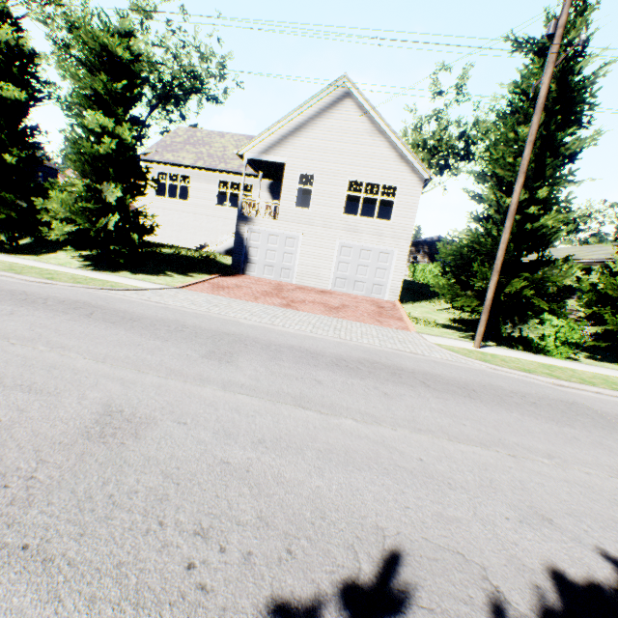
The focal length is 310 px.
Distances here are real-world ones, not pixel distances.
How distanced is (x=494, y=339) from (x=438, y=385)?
8855 mm

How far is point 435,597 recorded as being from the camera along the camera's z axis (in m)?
2.25

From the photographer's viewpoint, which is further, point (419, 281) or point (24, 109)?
point (419, 281)

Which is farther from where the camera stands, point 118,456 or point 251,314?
point 251,314

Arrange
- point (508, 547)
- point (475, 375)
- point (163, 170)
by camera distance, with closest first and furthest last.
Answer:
point (508, 547), point (475, 375), point (163, 170)

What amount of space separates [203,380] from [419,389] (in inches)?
163

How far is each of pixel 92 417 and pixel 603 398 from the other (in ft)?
35.6

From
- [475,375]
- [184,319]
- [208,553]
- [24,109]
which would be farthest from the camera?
[24,109]

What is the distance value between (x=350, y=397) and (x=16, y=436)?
4274 millimetres

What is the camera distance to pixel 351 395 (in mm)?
5406

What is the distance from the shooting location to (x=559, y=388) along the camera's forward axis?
798 cm

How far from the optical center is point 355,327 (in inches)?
432

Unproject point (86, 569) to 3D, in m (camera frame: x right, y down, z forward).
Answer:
(-1.48, 1.73, 2.06)

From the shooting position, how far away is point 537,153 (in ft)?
35.9

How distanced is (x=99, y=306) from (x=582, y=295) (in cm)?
1818

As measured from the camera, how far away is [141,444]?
3.32 m

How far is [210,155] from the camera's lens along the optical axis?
80.1 ft

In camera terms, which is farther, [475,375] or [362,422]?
[475,375]

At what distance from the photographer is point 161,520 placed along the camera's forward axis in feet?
8.16

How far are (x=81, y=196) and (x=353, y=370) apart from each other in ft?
47.8

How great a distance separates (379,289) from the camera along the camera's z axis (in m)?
17.9

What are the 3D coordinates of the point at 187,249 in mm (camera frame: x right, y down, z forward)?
(-8040, -3940, 20500)

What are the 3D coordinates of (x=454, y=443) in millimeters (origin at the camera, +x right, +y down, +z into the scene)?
(2059, 1909, 4379)
